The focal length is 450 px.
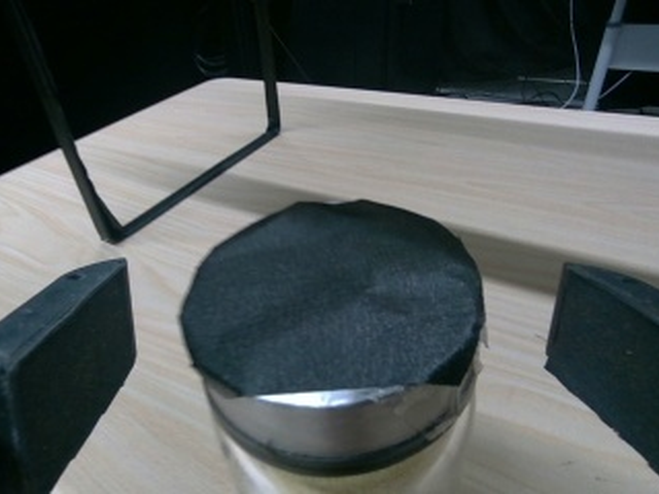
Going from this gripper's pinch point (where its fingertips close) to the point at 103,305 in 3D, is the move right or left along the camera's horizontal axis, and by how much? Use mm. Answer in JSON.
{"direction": "left", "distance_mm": 40}

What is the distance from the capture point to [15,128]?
0.98m

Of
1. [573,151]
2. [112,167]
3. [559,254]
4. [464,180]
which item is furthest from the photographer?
[112,167]

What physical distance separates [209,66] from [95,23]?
472 mm

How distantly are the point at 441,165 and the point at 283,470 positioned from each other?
0.30 meters

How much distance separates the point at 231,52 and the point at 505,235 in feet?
4.71

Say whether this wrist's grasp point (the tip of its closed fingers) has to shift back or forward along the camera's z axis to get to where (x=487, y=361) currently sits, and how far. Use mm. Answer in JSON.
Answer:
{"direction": "forward", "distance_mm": 86}

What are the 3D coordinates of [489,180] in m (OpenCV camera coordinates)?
(0.113, -0.047, 0.326)

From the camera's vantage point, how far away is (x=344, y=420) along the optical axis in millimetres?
64

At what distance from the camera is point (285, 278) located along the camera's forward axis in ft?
0.27

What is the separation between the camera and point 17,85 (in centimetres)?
96.8

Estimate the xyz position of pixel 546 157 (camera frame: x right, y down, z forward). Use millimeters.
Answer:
(164, -68, 350)

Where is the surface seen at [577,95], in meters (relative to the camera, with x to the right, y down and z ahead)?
(1.053, -0.645, 1.973)

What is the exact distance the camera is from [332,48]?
162.7cm

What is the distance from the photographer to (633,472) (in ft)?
0.52

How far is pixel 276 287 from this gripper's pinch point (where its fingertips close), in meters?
0.03

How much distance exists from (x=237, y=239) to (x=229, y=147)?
0.33 metres

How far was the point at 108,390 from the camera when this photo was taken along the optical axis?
0.256ft

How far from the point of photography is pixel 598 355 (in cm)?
8.5

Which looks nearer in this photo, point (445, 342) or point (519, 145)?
point (445, 342)

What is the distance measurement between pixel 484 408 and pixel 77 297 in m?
0.16

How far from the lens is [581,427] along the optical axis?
0.17 metres

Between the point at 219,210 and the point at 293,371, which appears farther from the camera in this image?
the point at 219,210

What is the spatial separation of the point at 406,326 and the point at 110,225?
0.26 meters

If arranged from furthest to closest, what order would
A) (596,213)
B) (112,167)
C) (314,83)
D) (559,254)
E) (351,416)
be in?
(314,83)
(112,167)
(596,213)
(559,254)
(351,416)

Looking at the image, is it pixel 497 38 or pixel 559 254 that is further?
pixel 497 38

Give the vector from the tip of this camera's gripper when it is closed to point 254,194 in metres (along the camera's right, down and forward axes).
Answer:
(-0.057, -0.045, 0.216)
